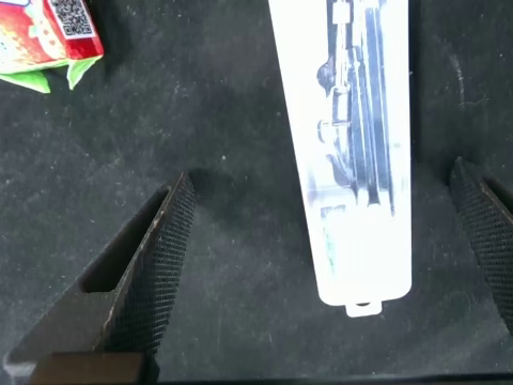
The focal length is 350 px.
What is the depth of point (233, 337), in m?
0.15
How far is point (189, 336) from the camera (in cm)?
15.4
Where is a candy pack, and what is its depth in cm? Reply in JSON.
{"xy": [28, 39], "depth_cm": 8.6}
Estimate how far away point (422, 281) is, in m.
0.14
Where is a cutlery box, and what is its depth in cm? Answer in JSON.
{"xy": [356, 150], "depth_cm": 10.3}
